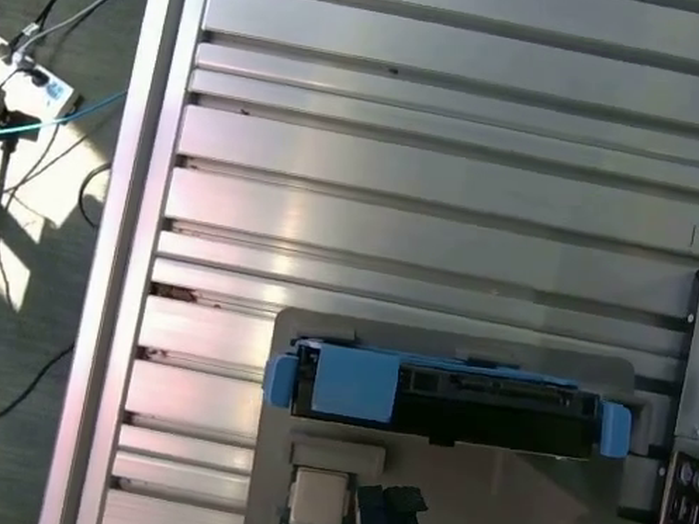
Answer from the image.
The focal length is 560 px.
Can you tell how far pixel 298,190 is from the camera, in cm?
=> 35 cm
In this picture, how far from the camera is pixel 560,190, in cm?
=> 35 cm
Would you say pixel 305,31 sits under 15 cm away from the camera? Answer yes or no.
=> no
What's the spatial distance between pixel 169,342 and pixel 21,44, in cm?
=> 118 cm
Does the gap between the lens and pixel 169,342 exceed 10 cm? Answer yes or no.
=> yes
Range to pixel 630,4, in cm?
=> 36 cm
